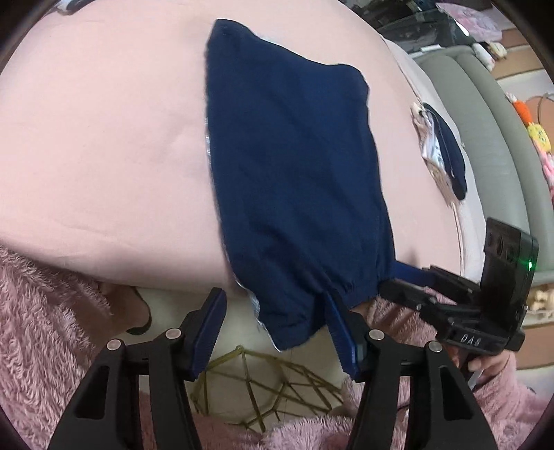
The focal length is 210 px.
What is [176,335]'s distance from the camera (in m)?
0.07

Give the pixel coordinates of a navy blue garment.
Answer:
(291, 166)

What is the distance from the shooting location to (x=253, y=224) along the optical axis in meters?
0.13

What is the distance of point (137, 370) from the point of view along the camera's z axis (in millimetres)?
55

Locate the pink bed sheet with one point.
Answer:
(103, 138)

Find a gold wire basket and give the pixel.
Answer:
(263,387)

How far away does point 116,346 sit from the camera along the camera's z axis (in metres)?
0.06

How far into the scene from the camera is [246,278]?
12.8 centimetres
